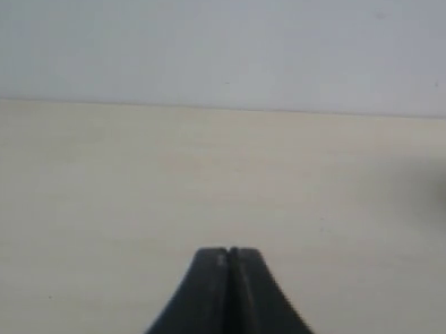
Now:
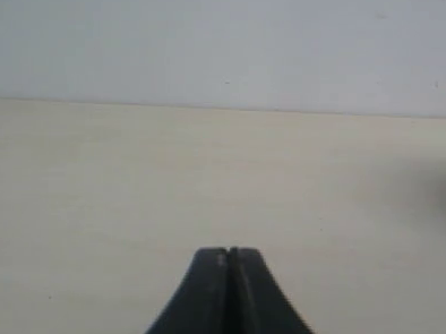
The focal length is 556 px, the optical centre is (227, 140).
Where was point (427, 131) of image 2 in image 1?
[427, 132]
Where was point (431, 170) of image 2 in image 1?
[432, 170]
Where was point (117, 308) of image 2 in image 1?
[116, 309]
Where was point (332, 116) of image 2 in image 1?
[332, 116]
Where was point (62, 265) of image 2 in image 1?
[62, 265]
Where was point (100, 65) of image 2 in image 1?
[100, 65]
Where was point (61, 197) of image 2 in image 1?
[61, 197]
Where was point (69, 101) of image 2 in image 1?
[69, 101]
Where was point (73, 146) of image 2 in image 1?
[72, 147]
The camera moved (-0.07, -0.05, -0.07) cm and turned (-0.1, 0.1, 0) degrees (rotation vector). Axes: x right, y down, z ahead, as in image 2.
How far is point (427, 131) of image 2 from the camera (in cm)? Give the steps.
Same point in image 1: (427, 132)
Lens distortion: small
Corrected for the turn = (427, 132) rotated by (0.1, -0.1, 0) degrees = (426, 131)
Parallax in x = 426 - 427 = -1 px, too small to triangulate
Estimated depth ≈ 65.5 cm
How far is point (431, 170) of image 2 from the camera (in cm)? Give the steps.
Same point in image 1: (432, 170)
Lens distortion: small
Corrected for the turn = (432, 170) rotated by (0.1, -0.1, 0) degrees = (431, 169)
Parallax in y = 169 - 170 = -1 px, too small to triangulate
Estimated depth ≈ 57.4 cm
